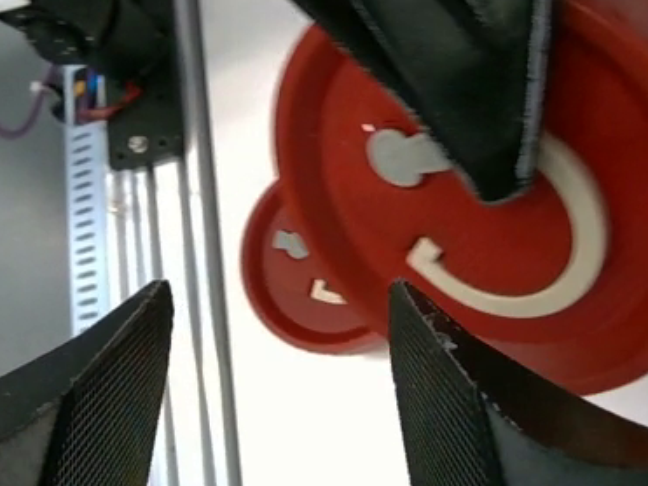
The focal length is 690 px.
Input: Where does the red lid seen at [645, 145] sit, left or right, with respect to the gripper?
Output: Right, I think.
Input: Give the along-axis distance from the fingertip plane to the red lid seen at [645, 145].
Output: Looks like 16 millimeters.
